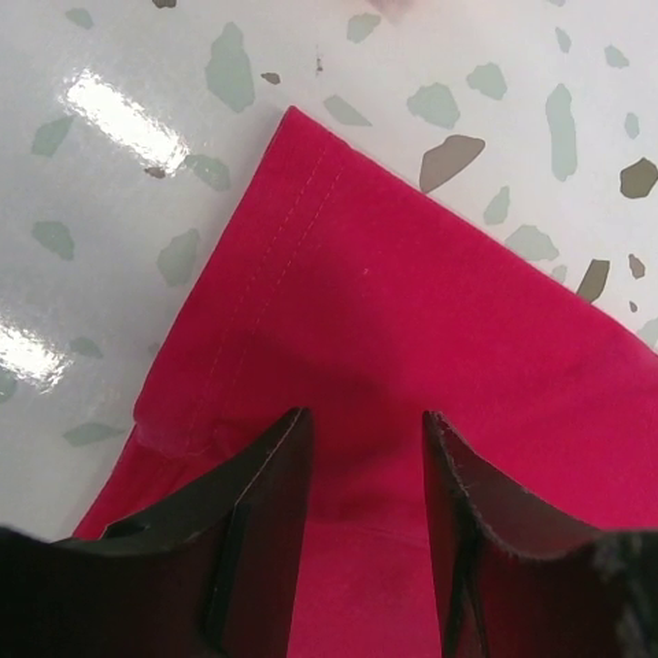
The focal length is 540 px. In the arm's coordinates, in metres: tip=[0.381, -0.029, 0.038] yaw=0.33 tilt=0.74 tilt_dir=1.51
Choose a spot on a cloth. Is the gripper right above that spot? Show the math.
Cloth: at (351, 302)
Where the gripper would land: (347, 402)
Error right in the image ≈ 0.001 m
Error up in the image ≈ 0.031 m
Image right, in the arm's axes = (cos(yaw), sin(yaw)) = (cos(0.33), sin(0.33)) = (0.946, 0.324)
Image up, in the arm's axes = (-sin(yaw), cos(yaw)) = (-0.324, 0.946)
Move = error right × image right + error up × image up = 0.001 × (0.946, 0.324) + 0.031 × (-0.324, 0.946) = (-0.009, 0.030) m
Goal = tip + move = (0.381, -0.029) + (-0.009, 0.030) = (0.372, 0.001) m
Length of the move = √((-0.009)² + 0.030²) = 0.031 m
Lined up (within 0.02 m)? 0.031 ≥ 0.02, so no
